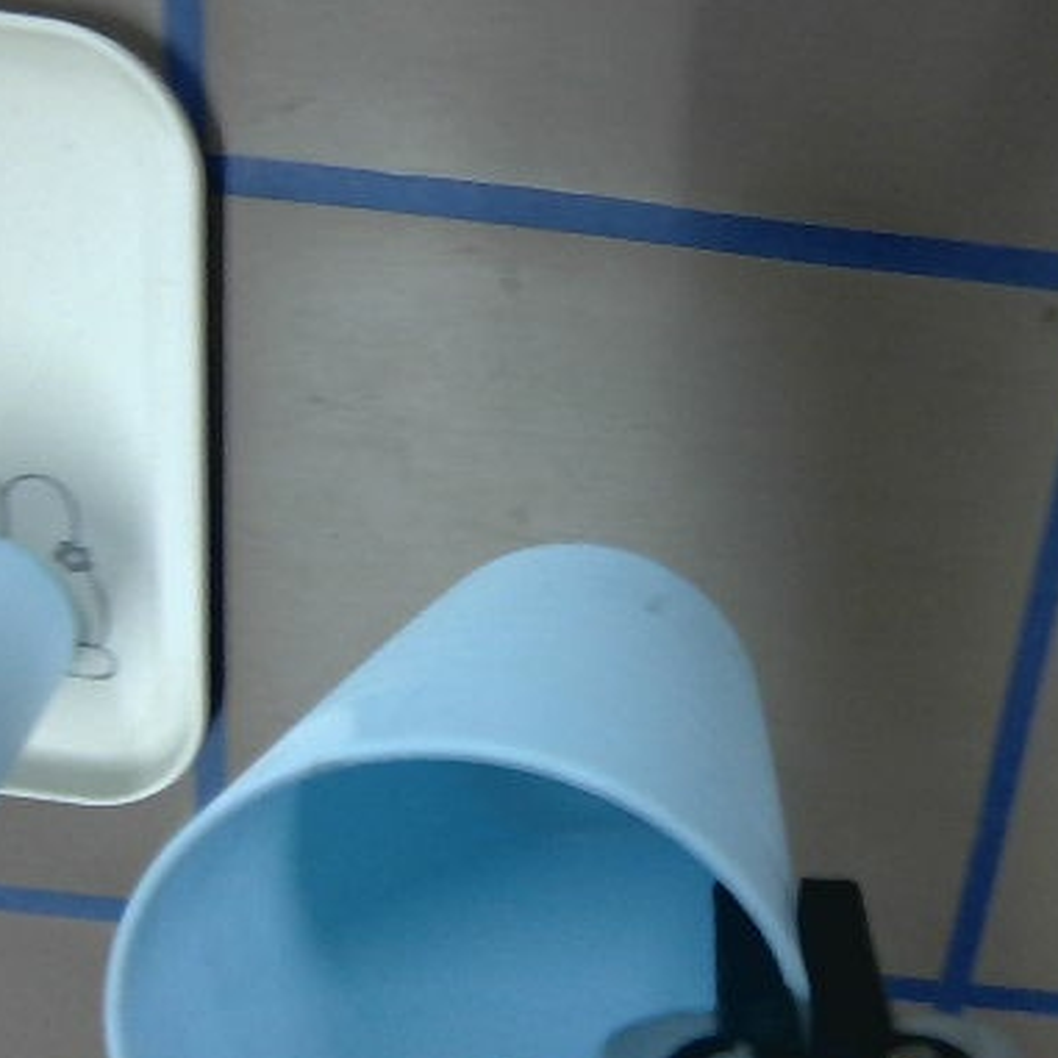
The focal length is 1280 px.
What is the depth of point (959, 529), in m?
0.36
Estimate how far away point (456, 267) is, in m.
0.33
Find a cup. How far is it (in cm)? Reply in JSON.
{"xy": [462, 873], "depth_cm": 19.7}
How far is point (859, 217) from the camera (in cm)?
32.9
